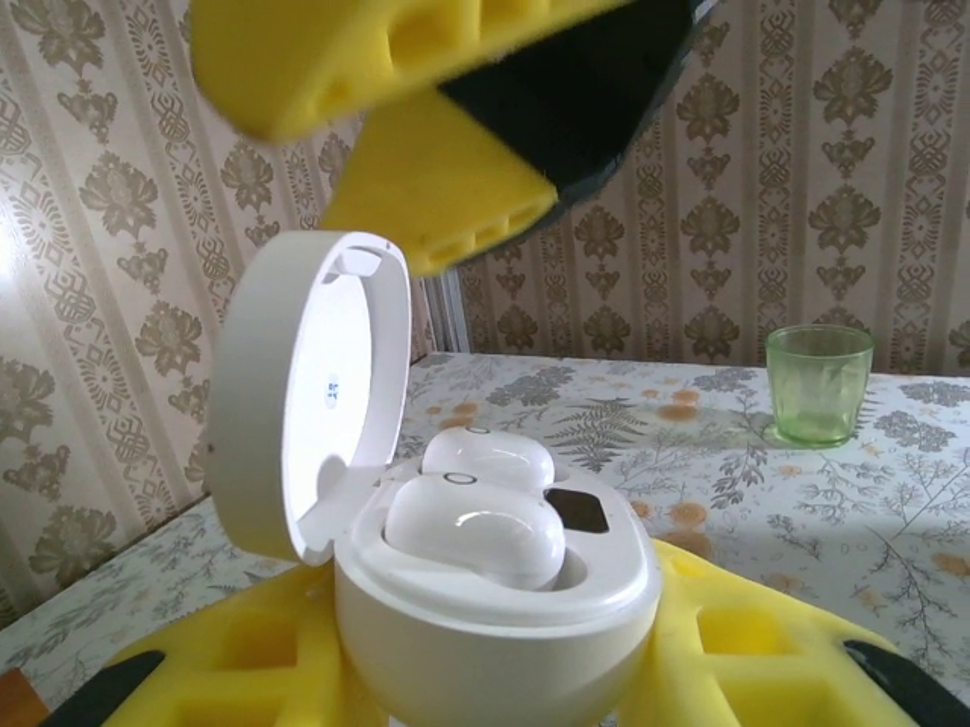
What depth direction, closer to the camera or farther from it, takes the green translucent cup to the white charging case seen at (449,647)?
closer
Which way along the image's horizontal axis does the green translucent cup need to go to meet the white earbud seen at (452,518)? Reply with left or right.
left
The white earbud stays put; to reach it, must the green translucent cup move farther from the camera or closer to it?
closer
